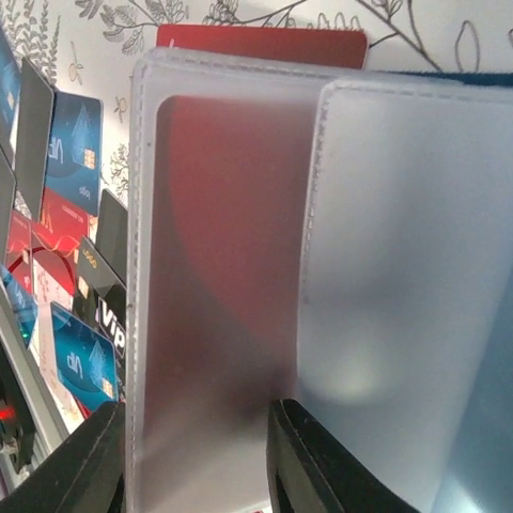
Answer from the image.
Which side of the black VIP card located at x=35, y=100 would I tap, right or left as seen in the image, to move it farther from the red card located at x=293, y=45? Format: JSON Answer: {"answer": "right"}
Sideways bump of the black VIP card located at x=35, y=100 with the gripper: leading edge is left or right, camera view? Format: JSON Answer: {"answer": "left"}
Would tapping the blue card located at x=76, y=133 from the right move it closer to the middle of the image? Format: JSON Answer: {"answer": "no"}
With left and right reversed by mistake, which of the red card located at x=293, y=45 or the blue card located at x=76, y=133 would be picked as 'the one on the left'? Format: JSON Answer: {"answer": "the red card"}
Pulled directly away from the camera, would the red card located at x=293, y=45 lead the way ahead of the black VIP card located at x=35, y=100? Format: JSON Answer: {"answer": "no"}
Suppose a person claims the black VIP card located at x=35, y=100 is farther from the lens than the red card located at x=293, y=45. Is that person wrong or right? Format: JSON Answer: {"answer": "right"}
